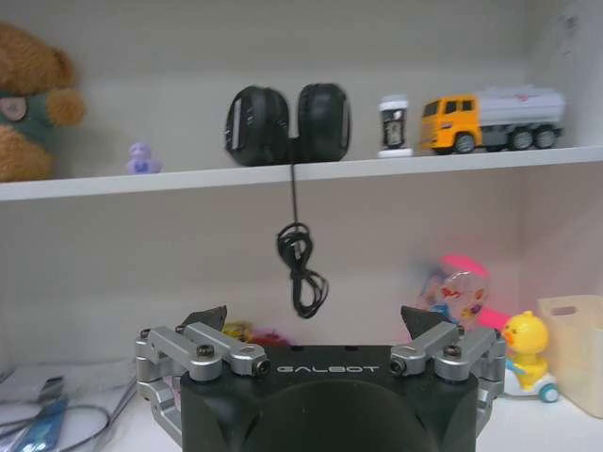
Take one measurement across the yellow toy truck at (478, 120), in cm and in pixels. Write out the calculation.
Physical span: about 21.1 cm
Edges: (422, 123), (561, 116)
Span in the image = sqrt((561 - 422)^2 + (123 - 116)^2) = 139 px
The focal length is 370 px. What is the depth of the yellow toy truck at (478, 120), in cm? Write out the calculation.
Distance = focal length * physical span / span in the image = 370 * 21.1 / 139 = 56.2 cm
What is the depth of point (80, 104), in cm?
52.3
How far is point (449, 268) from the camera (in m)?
0.653
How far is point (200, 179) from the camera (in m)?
0.407
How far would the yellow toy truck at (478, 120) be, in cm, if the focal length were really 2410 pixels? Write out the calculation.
Distance = focal length * physical span / span in the image = 2410 * 21.1 / 139 = 365.8 cm
